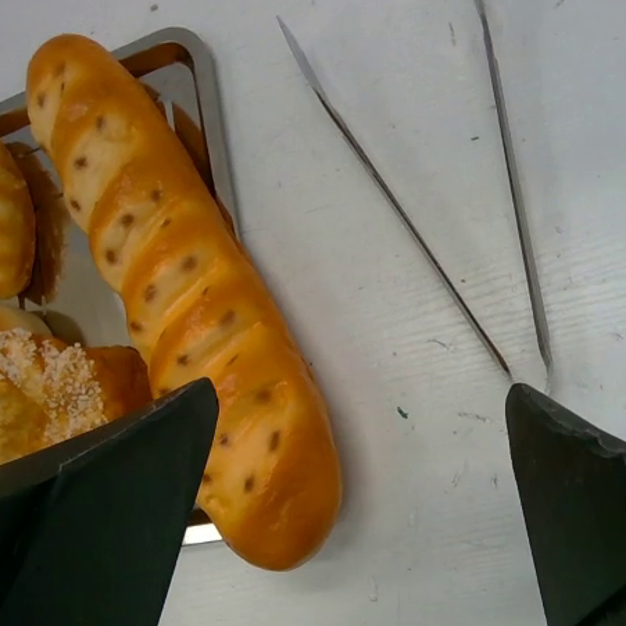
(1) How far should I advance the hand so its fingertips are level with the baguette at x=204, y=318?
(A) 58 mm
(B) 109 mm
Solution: B
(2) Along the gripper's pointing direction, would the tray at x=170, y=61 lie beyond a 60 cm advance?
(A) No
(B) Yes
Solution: A
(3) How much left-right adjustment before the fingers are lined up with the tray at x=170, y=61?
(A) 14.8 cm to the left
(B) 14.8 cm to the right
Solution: A
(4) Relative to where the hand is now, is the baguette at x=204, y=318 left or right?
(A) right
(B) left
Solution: B
